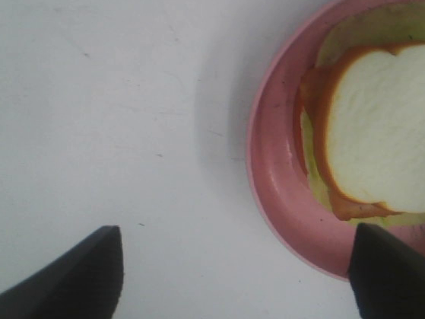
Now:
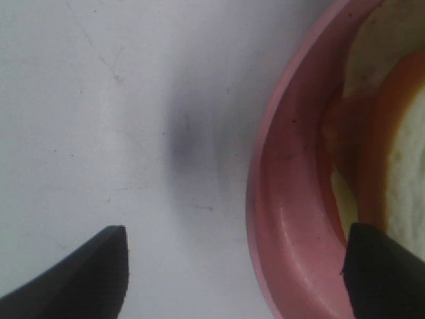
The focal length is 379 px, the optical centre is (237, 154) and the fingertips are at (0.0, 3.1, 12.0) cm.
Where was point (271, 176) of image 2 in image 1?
[264, 117]
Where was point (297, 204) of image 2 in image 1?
[278, 137]
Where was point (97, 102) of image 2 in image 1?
[162, 53]
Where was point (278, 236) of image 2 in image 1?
[263, 158]
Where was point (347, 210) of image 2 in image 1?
[306, 137]
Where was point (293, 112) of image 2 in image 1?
[282, 76]
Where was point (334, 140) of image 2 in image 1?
[306, 92]
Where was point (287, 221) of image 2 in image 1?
[270, 148]
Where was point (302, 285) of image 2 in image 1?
[274, 192]
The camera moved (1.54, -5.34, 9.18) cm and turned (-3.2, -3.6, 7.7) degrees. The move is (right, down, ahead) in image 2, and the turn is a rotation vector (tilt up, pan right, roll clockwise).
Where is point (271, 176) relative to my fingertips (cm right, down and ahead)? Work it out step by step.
In image 1: (264, 117)
Lens distortion: small
With the camera's turn undone = (264, 117) rotated by (3.2, 3.6, -7.7) degrees = (282, 90)
Parallax in y = 90 − 176 = -86 px
Pixels from centre = 90 − 154 = -64 px
Depth = (focal length × move down − pixels from centre × move ahead) / parallax = (379 × (-5.34) − (-64) × 9.18) / (-86) = (-2023.86 − (-587.52)) / (-86) = -1436.34 / (-86) = 16.7 cm
Right of the camera = (x − centre x) × depth / focal length = (271 − 237) × 16.7 / 379 = 1.5 cm
Down from the camera = (y − centre y) × depth / focal length = (176 − 154) × 16.7 / 379 = 1.0 cm
Offset = (right, down, depth) − fingertips = (1.5, 1.0, 16.7) − (0.0, 3.1, 12.0) = (1.5, -2.1, 4.7) cm
If I closed now, would that point be between the fingertips? no
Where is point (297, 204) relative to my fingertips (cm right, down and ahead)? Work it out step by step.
In image 1: (278, 137)
Lens distortion: small
With the camera's turn undone = (278, 137) rotated by (3.2, 3.6, -7.7) degrees = (298, 108)
Parallax in y = 108 − 204 = -96 px
Pixels from centre = 108 − 154 = -46 px
Depth = (focal length × move down − pixels from centre × move ahead) / parallax = (379 × (-5.34) − (-46) × 9.18) / (-96) = (-2023.86 − (-422.28)) / (-96) = -1601.58 / (-96) = 16.7 cm
Right of the camera = (x − centre x) × depth / focal length = (297 − 237) × 16.7 / 379 = 2.6 cm
Down from the camera = (y − centre y) × depth / focal length = (204 − 154) × 16.7 / 379 = 2.2 cm
Offset = (right, down, depth) − fingertips = (2.6, 2.2, 16.7) − (0.0, 3.1, 12.0) = (2.6, -0.9, 4.7) cm
If I closed now, would that point be between the fingertips? no
